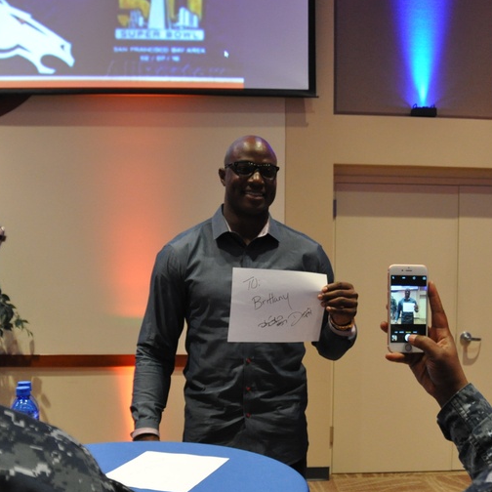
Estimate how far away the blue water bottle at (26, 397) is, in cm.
278.7
